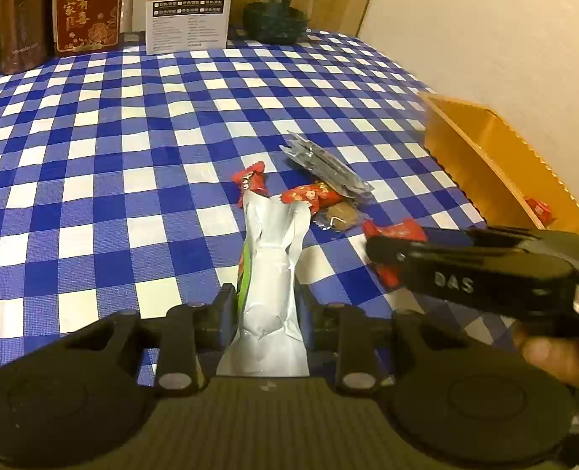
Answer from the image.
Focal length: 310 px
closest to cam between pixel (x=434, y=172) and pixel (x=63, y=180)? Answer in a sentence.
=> Pixel (x=63, y=180) is in front.
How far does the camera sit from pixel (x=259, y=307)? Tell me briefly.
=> 13.9 cm.
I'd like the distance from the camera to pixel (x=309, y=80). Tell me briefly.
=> About 43.4 cm.
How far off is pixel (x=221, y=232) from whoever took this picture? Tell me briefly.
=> 23.2 cm, roughly.
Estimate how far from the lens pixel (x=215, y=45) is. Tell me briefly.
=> Looks like 43.7 cm.
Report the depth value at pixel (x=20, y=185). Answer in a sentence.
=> I'd say 19.9 cm.
